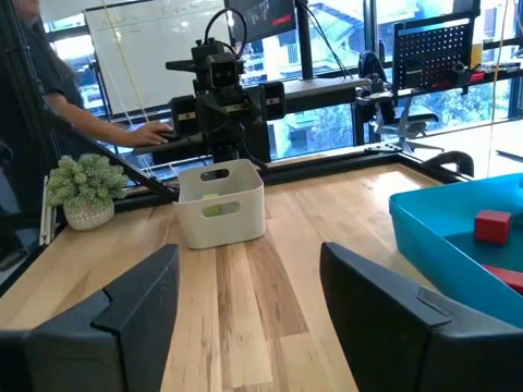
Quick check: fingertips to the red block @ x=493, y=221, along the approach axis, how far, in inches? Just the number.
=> 11.0
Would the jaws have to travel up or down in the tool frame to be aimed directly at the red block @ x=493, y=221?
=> down
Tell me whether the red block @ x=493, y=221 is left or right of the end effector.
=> right
